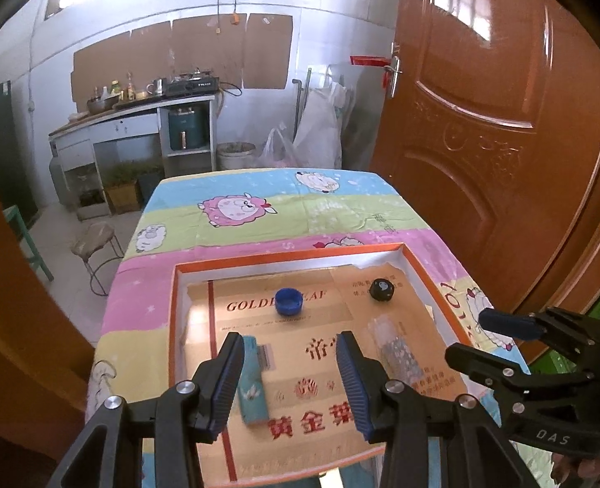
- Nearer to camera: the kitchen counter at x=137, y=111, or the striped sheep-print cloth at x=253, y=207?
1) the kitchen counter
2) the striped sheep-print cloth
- 2)
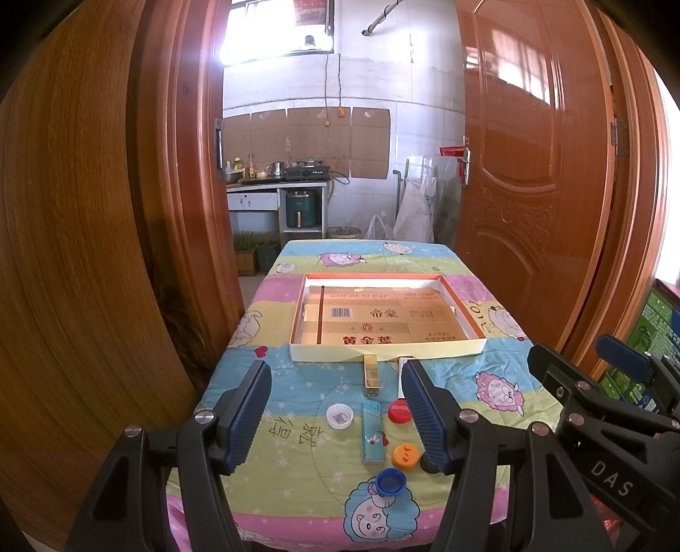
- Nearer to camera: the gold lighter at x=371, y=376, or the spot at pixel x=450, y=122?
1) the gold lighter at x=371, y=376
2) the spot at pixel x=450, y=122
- 1)
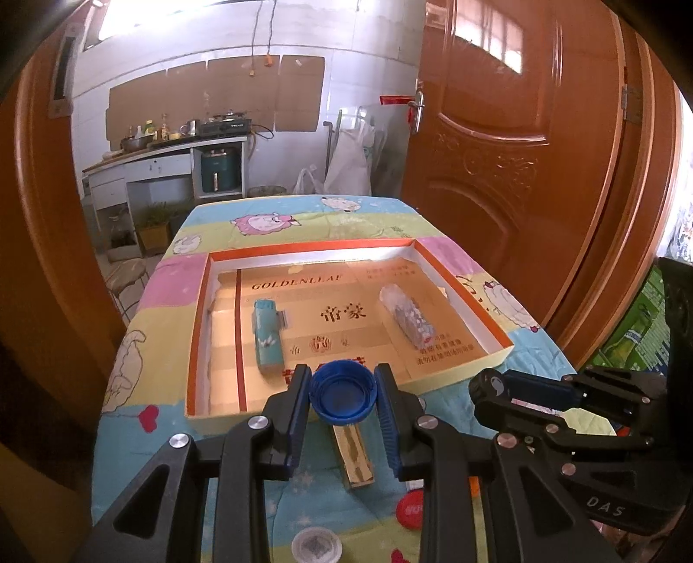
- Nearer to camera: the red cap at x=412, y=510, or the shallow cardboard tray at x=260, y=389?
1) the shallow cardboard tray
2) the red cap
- 2)
